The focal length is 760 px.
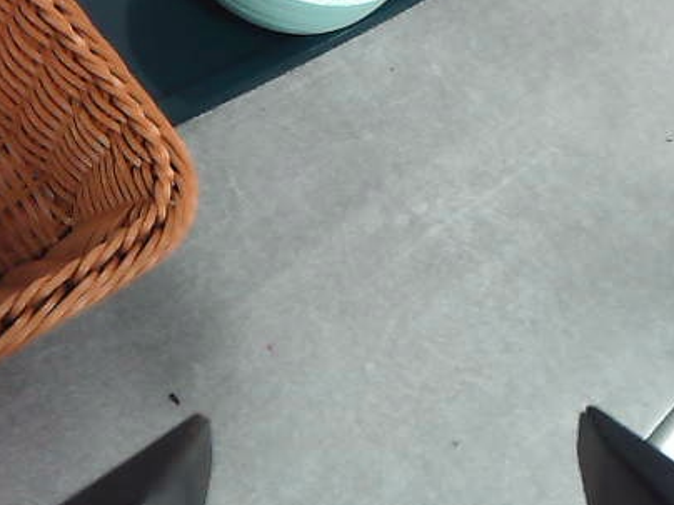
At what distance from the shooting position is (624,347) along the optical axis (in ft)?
1.249

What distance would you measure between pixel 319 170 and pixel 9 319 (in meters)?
0.163

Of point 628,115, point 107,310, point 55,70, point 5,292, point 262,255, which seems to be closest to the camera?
point 5,292

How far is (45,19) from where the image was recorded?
0.271 m

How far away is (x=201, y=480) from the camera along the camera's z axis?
118 millimetres

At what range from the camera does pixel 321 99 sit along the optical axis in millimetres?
372

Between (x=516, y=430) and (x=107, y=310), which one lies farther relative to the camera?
(x=516, y=430)

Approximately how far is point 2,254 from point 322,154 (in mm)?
143

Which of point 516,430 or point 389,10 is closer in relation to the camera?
point 516,430

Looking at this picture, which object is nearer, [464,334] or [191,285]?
[191,285]

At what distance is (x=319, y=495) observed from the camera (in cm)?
30.7

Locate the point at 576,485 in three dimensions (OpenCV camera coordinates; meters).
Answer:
(0.111, 0.109, 0.346)

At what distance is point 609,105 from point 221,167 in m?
0.236

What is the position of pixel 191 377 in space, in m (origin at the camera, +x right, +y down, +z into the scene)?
(-0.058, 0.050, 0.307)

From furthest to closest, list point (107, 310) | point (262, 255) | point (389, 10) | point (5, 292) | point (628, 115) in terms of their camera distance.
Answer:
1. point (628, 115)
2. point (389, 10)
3. point (262, 255)
4. point (107, 310)
5. point (5, 292)

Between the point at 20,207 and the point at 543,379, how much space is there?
0.786ft

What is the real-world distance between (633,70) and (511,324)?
196 mm

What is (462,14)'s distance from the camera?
1.383 feet

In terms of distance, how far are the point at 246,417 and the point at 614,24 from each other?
13.05 inches

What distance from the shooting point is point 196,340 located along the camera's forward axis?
312 millimetres

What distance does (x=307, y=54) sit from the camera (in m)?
0.375

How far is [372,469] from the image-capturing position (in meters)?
0.318

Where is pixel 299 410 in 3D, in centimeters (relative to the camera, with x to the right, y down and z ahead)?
(-1.5, 6.6, 31.6)
